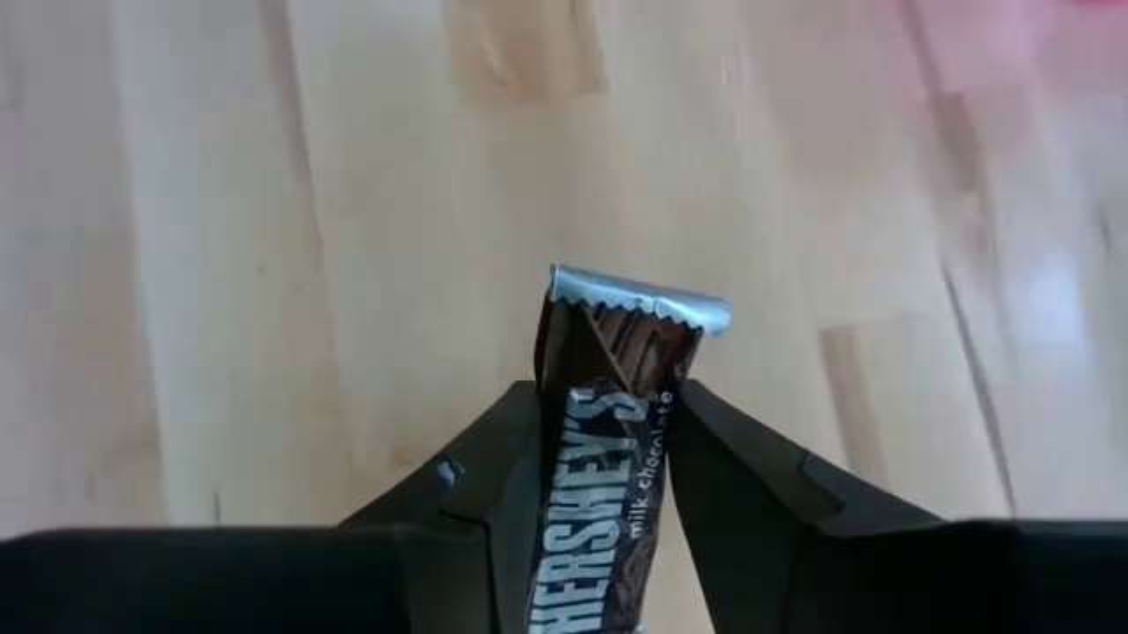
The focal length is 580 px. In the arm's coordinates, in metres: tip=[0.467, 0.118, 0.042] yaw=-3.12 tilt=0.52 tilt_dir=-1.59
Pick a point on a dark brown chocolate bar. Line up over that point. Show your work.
Dark brown chocolate bar: at (624, 326)
Where the gripper would land: (616, 411)
Error right in the picture: about -0.001 m
Error up in the picture: about 0.014 m
Picture right, in the arm's axes = (cos(yaw), sin(yaw)) = (cos(-3.12), sin(-3.12)) = (-1.000, -0.022)
Picture up, in the arm's axes = (-sin(yaw), cos(yaw)) = (0.022, -1.000)
Move = error right * picture right + error up * picture up = -0.001 * (-1.000, -0.022) + 0.014 * (0.022, -1.000) = (0.001, -0.014) m
New position = tip + move = (0.467, 0.118) + (0.001, -0.014) = (0.468, 0.104) m
Distance to move = sqrt(0.001^2 + (-0.014)^2) = 0.014 m
Lined up before moving (within 0.02 m)? 0.014 < 0.02, so yes
